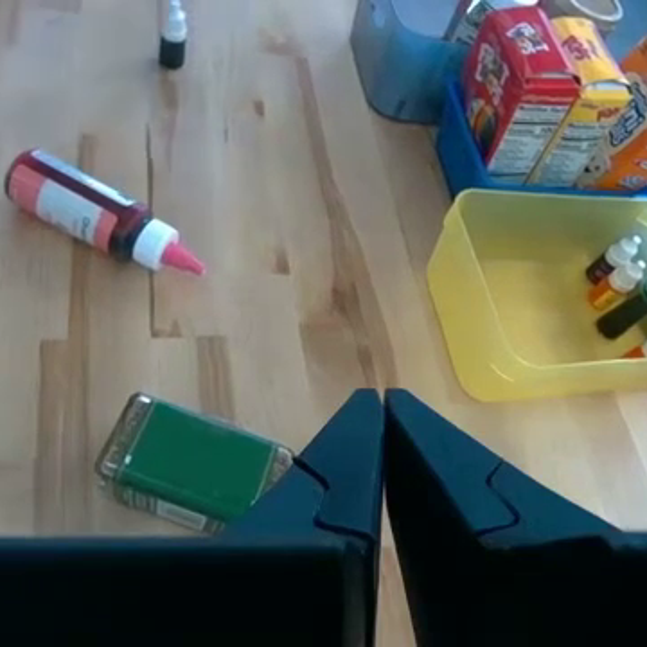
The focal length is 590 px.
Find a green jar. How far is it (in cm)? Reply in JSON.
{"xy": [189, 466], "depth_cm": 26.1}
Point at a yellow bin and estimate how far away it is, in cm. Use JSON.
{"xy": [486, 351], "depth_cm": 33.6}
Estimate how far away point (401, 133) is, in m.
0.482
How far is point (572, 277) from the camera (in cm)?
45.1
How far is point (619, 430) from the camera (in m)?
0.390
